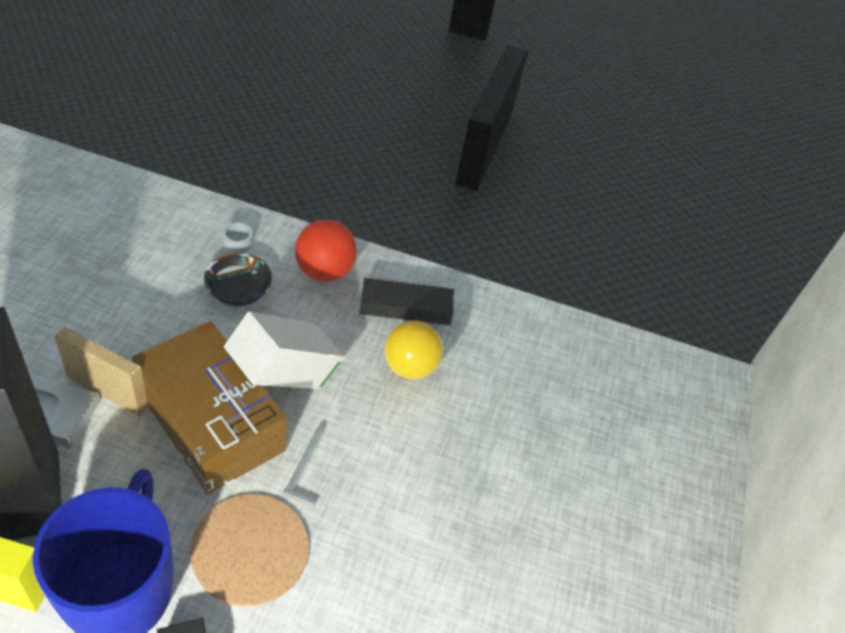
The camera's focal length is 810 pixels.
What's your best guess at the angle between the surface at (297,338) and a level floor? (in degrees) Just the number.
40

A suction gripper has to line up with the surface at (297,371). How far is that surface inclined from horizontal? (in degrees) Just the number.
90

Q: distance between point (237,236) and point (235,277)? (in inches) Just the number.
2.6

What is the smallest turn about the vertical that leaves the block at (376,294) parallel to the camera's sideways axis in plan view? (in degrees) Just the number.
2

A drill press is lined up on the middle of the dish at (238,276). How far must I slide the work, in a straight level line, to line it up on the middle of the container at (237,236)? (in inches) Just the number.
2.6

